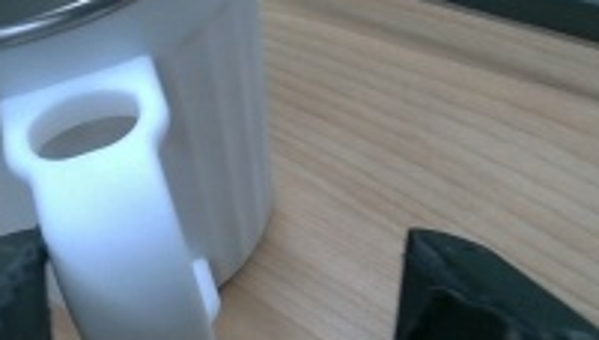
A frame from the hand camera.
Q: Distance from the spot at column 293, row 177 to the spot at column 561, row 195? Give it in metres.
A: 0.075
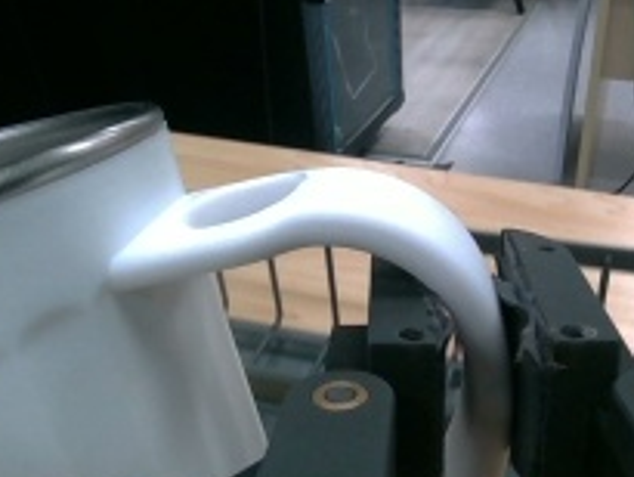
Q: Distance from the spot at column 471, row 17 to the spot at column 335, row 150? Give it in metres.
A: 1.710
